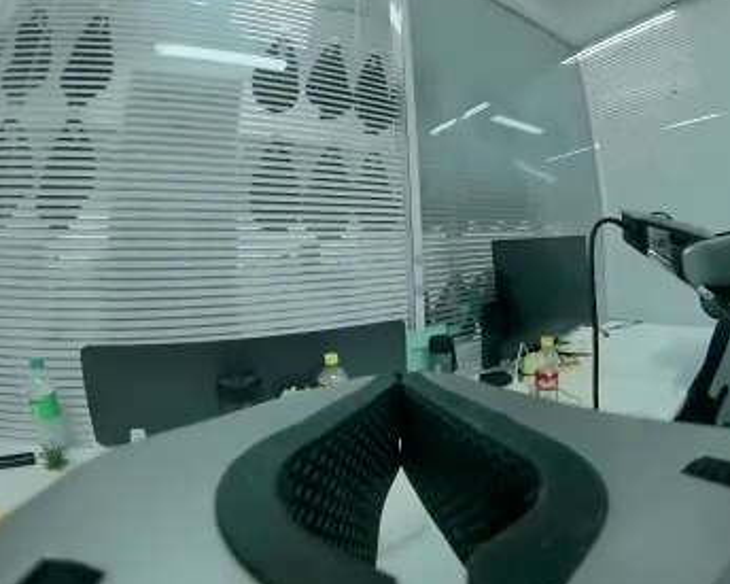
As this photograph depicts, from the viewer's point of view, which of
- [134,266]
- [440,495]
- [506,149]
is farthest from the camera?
[506,149]

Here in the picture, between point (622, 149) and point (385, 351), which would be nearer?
point (385, 351)

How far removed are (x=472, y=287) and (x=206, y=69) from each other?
106.2 cm

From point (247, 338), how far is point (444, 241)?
0.654 m

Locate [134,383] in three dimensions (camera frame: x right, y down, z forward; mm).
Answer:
(-500, 218, 639)

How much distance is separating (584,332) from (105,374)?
1.588 metres

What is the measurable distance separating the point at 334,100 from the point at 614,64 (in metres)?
1.572

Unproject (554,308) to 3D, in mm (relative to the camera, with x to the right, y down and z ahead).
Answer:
(665, 82, 1037)

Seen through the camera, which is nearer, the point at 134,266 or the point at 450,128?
the point at 134,266

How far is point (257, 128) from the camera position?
760 mm

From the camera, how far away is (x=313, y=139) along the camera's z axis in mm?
824

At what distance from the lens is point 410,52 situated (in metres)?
0.857

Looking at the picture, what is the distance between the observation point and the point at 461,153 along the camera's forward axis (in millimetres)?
1005

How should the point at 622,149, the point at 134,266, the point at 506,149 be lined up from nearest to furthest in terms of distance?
the point at 134,266
the point at 506,149
the point at 622,149

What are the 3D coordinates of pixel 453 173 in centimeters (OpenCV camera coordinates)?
(29.7, -39.5, 99.7)

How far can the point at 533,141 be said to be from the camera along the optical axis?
1157 millimetres

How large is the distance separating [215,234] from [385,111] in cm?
62.7

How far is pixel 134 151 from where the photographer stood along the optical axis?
0.645m

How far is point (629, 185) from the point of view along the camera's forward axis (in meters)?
1.259

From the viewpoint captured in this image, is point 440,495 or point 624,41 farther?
point 624,41

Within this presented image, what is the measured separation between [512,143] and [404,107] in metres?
0.522

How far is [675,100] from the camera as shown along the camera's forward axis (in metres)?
0.925

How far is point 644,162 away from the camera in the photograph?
1.158 metres
